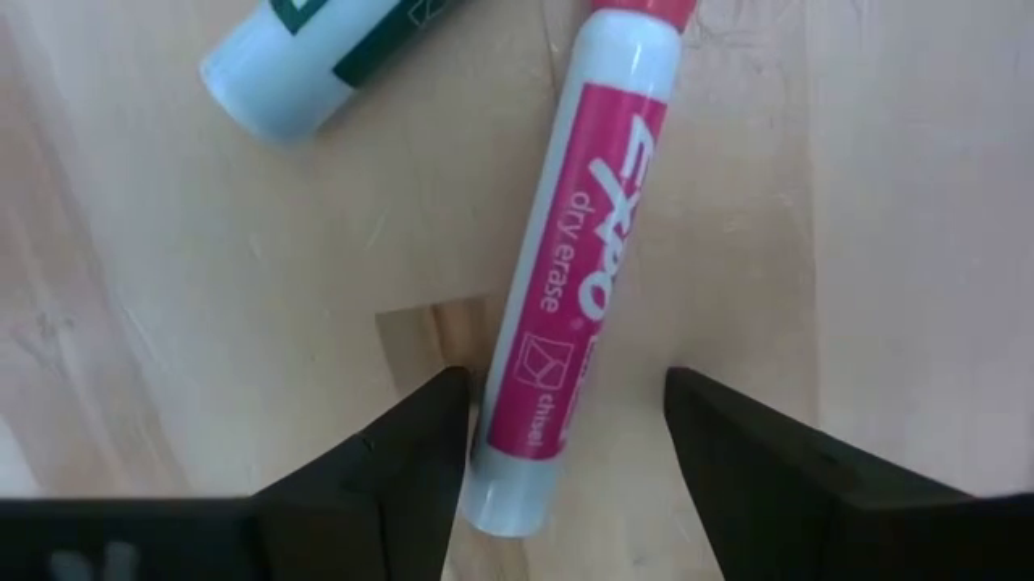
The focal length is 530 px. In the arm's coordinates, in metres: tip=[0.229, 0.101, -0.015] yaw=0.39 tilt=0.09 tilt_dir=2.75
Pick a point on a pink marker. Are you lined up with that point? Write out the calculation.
Pink marker: at (580, 275)
Where the gripper would land: (569, 382)
Error right in the image ≈ 0.000 m
Error up in the image ≈ 0.027 m
Image right, in the arm's axes = (cos(yaw), sin(yaw)) = (cos(0.39), sin(0.39)) = (0.925, 0.380)
Image up, in the arm's axes = (-sin(yaw), cos(yaw)) = (-0.380, 0.925)
Move = error right × image right + error up × image up = 0.000 × (0.925, 0.380) + 0.027 × (-0.380, 0.925) = (-0.010, 0.025) m
Target = tip + move = (0.229, 0.101) + (-0.010, 0.025) = (0.219, 0.126) m
Length of the move = √((-0.010)² + 0.025²) = 0.027 m
Lined up (within 0.02 m)? 0.027 ≥ 0.02, so no
